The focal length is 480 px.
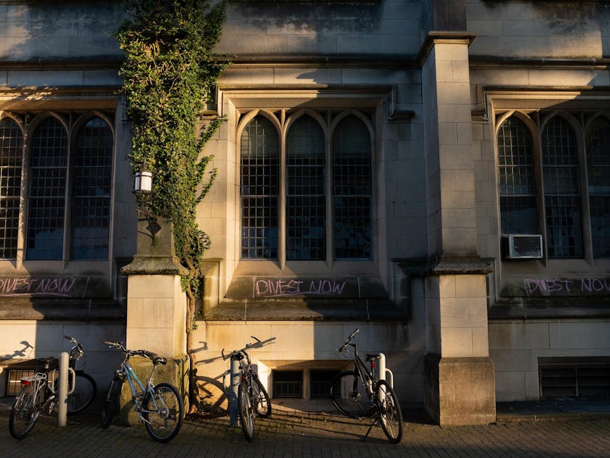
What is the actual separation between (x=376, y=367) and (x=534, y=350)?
3.39 meters

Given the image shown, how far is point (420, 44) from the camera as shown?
31.3 feet

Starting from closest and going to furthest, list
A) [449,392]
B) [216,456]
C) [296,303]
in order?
[216,456] → [449,392] → [296,303]

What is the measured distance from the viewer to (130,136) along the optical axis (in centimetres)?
933

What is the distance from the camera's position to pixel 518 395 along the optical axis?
880 cm

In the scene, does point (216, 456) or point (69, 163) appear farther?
point (69, 163)

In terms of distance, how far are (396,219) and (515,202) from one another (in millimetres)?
2606

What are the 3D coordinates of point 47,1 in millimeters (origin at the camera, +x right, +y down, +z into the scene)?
(-5191, -4584, 9761)

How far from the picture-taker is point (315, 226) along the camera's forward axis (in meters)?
9.60

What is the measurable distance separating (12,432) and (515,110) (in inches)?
409

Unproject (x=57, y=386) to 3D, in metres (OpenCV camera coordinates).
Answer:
(-3.89, 2.48, 7.64)

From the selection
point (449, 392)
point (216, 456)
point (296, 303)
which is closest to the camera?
point (216, 456)

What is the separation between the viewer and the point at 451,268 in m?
7.84

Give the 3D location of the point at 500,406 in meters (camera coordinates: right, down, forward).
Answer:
(3.41, 3.10, 8.45)

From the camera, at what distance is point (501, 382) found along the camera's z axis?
29.0 ft

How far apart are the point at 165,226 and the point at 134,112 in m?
1.95

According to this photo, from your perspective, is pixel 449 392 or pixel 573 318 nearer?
pixel 449 392

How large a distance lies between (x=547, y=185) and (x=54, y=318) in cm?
993

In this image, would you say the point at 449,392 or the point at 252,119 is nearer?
the point at 449,392

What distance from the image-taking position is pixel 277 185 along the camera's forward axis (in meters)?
9.67

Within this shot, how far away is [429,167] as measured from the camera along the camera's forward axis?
8.88 m

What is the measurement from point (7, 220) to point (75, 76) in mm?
3238

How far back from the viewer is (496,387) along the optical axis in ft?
29.0
